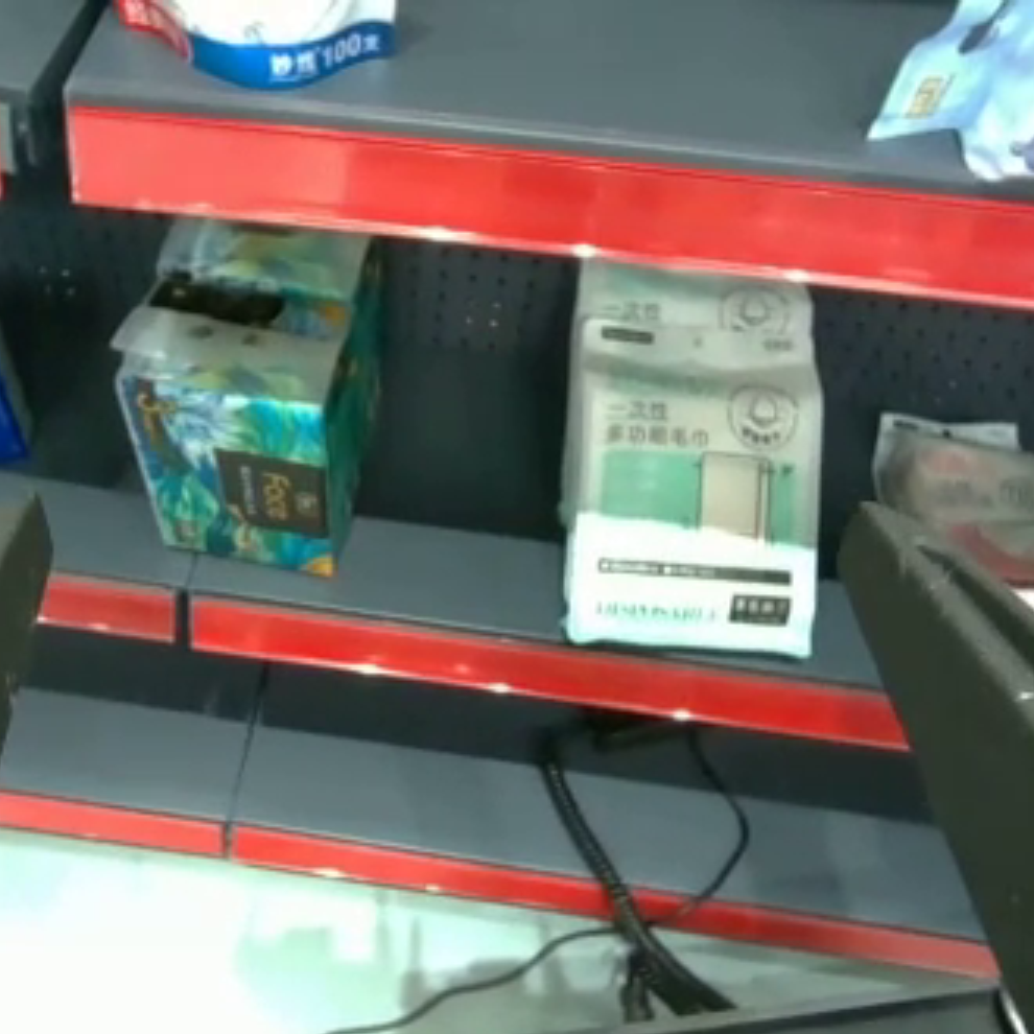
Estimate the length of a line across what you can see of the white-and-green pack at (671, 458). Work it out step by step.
Physical size ~ 17.9 cm
Endpoints: (565, 453), (818, 466)
Apparent size = sqrt((818 - 565)**2 + (466 - 453)**2) = 253 px
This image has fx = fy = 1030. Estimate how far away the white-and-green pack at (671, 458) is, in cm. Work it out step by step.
Distance from the camera = focal length * physical size / apparent size = 1030 * 17.9 / 253 = 72.9 cm
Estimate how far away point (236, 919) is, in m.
1.192
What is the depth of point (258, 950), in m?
1.178
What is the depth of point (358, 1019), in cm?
114.7
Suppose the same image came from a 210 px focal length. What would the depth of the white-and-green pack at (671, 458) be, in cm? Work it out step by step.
Distance from the camera = focal length * physical size / apparent size = 210 * 17.9 / 253 = 14.9 cm
